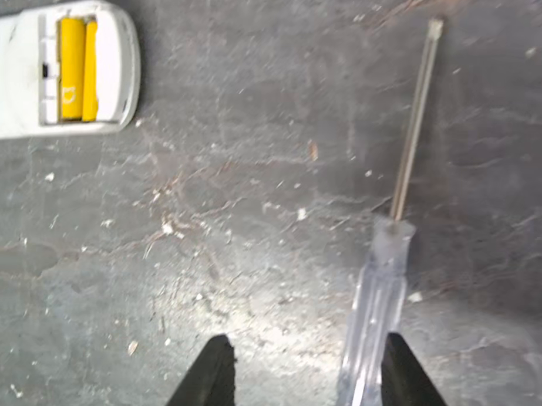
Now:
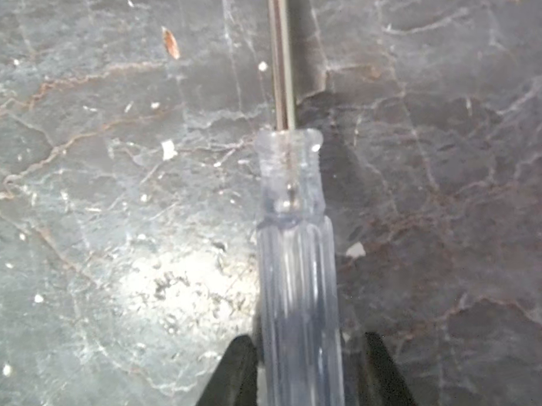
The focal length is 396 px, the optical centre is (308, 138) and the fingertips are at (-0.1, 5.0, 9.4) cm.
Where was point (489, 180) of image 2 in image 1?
[504, 266]
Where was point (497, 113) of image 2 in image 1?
[512, 225]
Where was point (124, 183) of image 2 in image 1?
[269, 231]
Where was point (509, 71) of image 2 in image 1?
[521, 200]
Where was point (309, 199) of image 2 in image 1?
[398, 263]
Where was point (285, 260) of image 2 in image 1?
[375, 297]
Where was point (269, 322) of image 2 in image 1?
[359, 333]
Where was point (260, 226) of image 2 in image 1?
[364, 273]
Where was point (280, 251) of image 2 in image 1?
[373, 291]
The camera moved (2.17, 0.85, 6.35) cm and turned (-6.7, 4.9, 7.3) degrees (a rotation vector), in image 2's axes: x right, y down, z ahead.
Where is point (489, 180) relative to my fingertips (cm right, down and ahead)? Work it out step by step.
Same point in image 1: (504, 266)
Lens distortion: small
Corrected for the turn = (504, 266) rotated by (6.7, -4.9, -7.3) degrees = (470, 191)
Disparity in x = 470 - 489 = -19 px
Pixels from centre = 470 - 308 = 162 px
Depth = (focal length * move right - pixels from centre * move ahead) / disparity = (396 * 2.17 - 162 * 6.35) / (-19) = (859.32 - 1028.7) / (-19) = -169.38 / (-19) = 8.9 cm
Right of the camera = (x - centre x) * depth / focal length = (489 - 308) * 8.9 / 396 = 4.1 cm
Down from the camera = (y - centre y) * depth / focal length = (180 - 138) * 8.9 / 396 = 0.9 cm
Offset = (right, down, depth) - fingertips = (4.1, 0.9, 8.9) - (-0.1, 5.0, 9.4) = (4.2, -4.1, -0.5) cm
Would closing now pinch that exact spot? no
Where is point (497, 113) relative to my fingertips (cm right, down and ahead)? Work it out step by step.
Same point in image 1: (512, 225)
Lens distortion: small, but non-square pixels can throw off triangulation
Depth ~ 8.7 cm
Right of the camera = (x - centre x) * depth / focal length = (497 - 308) * 8.7 / 396 = 4.2 cm
Down from the camera = (y - centre y) * depth / focal length = (113 - 138) * 8.7 / 396 = -0.5 cm
Offset = (right, down, depth) - fingertips = (4.2, -0.5, 8.7) - (-0.1, 5.0, 9.4) = (4.3, -5.5, -0.7) cm
Would closing now pinch that exact spot? no
